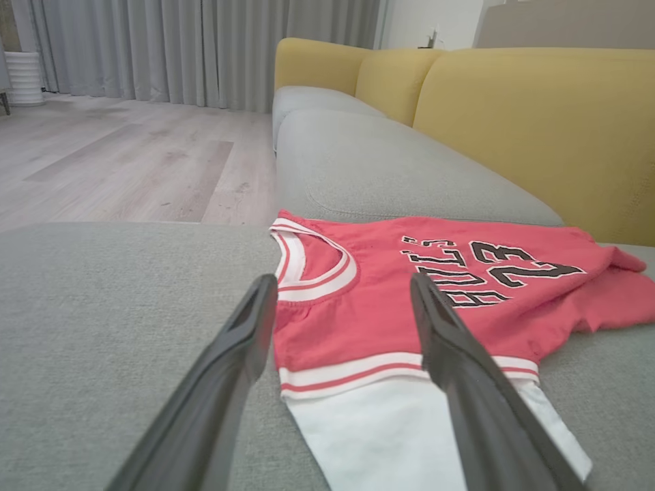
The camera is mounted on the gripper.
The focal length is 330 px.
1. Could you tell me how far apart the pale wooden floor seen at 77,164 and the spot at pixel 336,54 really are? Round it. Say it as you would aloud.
one hundred eighty-five centimetres
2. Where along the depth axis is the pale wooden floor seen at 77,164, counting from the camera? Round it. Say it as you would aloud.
one hundred fifty-four centimetres
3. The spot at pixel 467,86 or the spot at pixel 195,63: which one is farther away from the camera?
the spot at pixel 195,63
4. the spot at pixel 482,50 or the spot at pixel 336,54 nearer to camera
the spot at pixel 482,50
